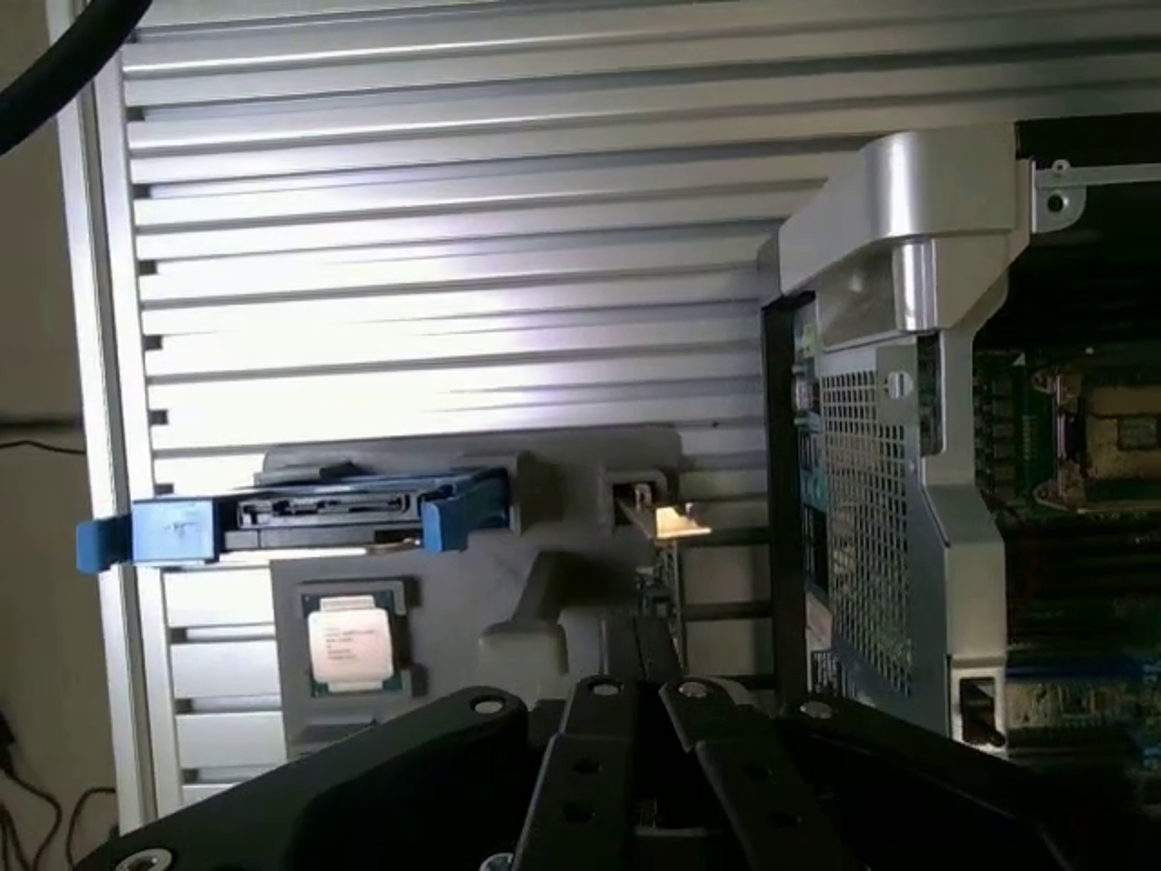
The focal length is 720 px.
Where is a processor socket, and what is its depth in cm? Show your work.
Pixel: (1107, 400)
Opposite edges: (1096, 360), (1096, 510)
Size in the image = 510 − 360 = 150 px
Actual size ≈ 7.3 cm
Depth = focal length × actual size ÷ size in the image = 720 × 7.3 ÷ 150 = 35.0 cm
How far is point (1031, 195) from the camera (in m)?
0.195
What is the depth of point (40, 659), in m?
1.302
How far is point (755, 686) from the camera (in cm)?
37.7
